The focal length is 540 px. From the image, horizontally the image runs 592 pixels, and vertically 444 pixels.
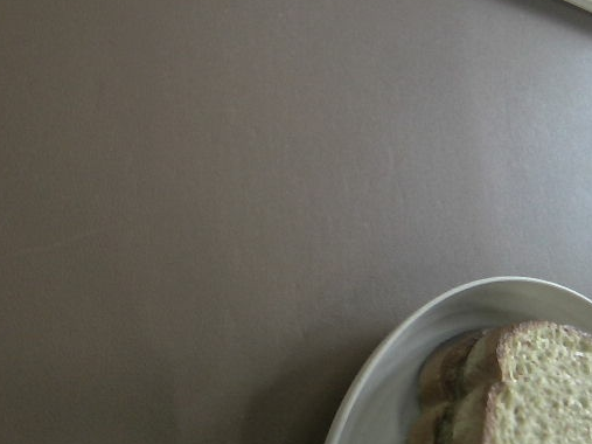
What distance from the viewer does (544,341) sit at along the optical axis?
201 mm

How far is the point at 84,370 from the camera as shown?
17.5 cm

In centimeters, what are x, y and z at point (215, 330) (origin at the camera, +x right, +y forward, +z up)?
(-2.9, 19.5, -3.8)

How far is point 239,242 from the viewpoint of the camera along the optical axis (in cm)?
20.6

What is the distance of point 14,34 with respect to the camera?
0.19m

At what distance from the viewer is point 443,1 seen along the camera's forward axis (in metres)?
0.29

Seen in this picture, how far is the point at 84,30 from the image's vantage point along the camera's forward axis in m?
0.20

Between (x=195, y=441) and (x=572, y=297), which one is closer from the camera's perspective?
(x=195, y=441)

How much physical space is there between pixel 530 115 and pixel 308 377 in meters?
0.19

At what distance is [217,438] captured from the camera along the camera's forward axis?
7.32 inches

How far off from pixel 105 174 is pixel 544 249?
0.21 meters

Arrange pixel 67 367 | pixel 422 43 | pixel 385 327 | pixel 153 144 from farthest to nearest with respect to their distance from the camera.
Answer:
1. pixel 422 43
2. pixel 385 327
3. pixel 153 144
4. pixel 67 367

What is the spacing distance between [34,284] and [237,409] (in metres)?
0.08

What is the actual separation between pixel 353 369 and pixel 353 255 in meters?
0.05

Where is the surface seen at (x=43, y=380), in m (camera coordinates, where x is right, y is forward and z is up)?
(-0.078, 0.169, -0.049)

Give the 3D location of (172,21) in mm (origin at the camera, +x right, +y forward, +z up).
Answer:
(-50, 217, 80)

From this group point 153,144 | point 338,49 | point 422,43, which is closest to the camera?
point 153,144

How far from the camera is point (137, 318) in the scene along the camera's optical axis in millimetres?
185

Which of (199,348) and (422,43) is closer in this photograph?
(199,348)

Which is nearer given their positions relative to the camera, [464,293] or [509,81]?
[464,293]

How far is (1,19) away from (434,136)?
186mm

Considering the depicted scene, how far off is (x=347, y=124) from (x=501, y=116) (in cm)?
9.6

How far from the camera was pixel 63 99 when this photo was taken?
7.56 inches
